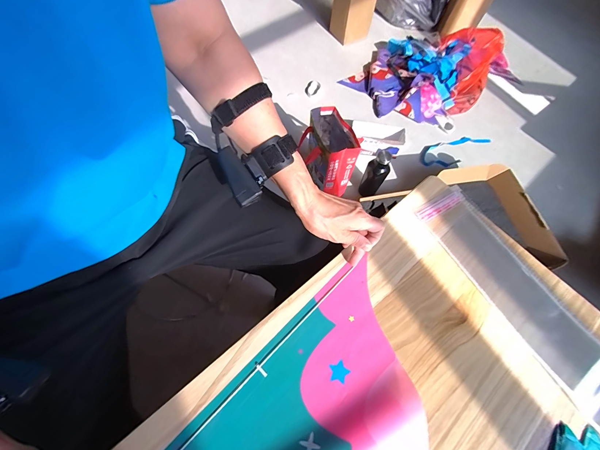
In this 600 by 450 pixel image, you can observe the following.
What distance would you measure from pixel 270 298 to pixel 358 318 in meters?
0.559

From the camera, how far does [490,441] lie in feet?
1.080

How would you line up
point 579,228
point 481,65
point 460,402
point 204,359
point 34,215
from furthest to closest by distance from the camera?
point 481,65 > point 579,228 > point 204,359 > point 460,402 > point 34,215

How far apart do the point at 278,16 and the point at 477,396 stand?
6.337 feet

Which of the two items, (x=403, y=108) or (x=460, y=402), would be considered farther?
(x=403, y=108)

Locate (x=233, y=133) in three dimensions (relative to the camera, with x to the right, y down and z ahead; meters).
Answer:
(-0.077, -0.106, 0.314)

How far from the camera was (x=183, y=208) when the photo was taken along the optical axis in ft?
1.365

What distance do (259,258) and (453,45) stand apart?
4.765 feet

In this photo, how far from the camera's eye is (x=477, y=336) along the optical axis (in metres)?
0.376

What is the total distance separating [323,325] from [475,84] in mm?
1373

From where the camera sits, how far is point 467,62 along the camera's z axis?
50.33 inches

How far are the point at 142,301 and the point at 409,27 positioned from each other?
1812 mm

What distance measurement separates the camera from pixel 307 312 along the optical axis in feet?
1.252

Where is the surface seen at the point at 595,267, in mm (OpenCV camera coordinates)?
(1081, 157, 991)

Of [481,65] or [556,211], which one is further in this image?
[481,65]

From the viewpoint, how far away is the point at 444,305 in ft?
1.294

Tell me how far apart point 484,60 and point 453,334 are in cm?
137.9

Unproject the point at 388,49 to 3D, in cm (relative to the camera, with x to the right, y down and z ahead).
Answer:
(45.4, -90.8, 140.1)

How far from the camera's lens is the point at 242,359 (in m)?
0.352

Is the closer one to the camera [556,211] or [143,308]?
[143,308]

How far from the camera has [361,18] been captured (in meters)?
1.327

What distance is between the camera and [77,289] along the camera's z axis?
0.351 metres

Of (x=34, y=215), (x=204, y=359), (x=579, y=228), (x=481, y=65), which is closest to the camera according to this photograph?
(x=34, y=215)
